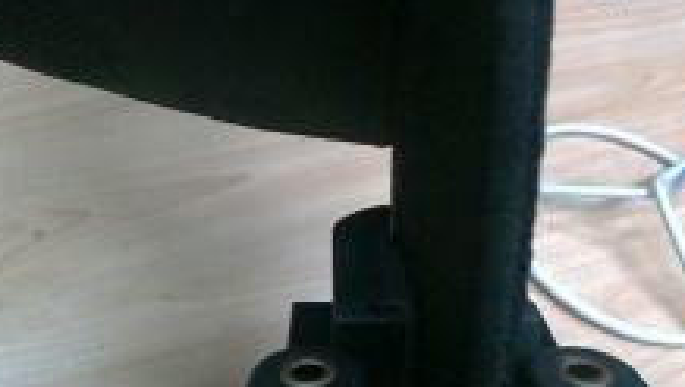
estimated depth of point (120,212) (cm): 28.8
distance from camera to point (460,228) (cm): 6.7
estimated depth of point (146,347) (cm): 24.9
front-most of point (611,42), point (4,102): point (4,102)
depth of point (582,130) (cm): 37.8
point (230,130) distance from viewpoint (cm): 33.2
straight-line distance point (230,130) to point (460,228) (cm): 27.5
